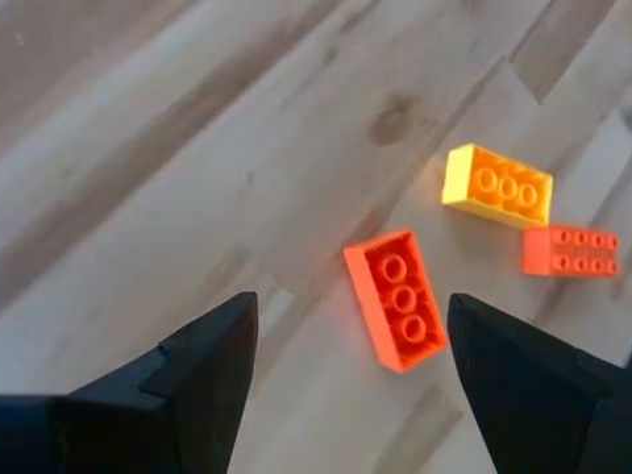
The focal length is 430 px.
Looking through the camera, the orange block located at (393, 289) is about 21 centimetres away.
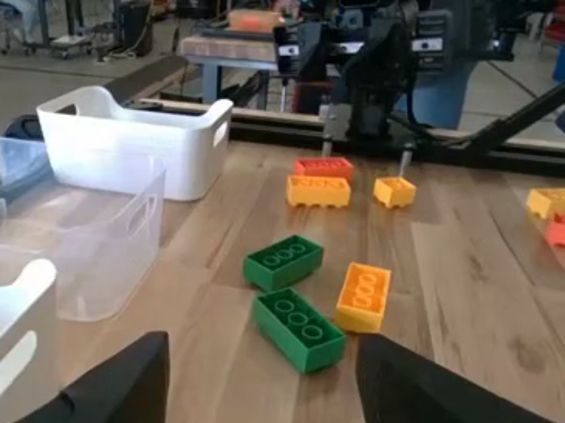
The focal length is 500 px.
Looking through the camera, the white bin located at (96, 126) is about 52 centimetres away.
